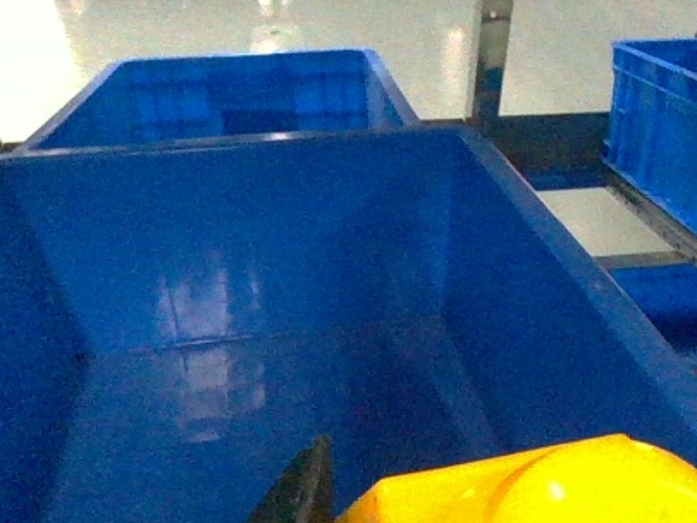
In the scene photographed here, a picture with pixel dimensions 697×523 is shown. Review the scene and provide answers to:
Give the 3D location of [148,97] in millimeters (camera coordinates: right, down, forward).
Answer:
(-258, -213, 952)

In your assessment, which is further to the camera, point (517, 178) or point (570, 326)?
point (517, 178)

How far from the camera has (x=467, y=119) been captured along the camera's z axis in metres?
0.971

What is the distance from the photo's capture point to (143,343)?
58.8cm

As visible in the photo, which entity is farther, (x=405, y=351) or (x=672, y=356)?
(x=405, y=351)

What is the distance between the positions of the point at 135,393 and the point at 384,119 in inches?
14.97

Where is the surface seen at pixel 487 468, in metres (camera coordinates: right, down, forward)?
(0.017, 0.025, 0.081)

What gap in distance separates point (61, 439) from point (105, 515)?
8.8cm

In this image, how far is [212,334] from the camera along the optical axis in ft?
1.937

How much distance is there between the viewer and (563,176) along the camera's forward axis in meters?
1.022

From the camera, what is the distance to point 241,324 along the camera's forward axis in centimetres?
58.9

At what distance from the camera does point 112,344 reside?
58.6 cm

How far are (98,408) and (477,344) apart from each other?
0.943 ft

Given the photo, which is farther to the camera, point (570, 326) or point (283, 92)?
point (283, 92)

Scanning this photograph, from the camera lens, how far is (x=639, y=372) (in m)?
0.271

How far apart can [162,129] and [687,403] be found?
0.843 meters

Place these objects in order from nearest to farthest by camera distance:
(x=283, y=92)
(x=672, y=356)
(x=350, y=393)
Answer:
(x=672, y=356), (x=350, y=393), (x=283, y=92)

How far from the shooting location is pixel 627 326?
29.6cm

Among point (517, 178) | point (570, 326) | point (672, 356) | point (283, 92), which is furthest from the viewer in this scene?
point (283, 92)

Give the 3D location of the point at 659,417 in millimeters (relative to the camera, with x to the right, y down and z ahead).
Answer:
(121, 60, 257)

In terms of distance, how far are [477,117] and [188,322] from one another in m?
0.545

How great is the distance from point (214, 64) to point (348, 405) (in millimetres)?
588

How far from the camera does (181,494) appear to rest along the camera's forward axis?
0.453 meters
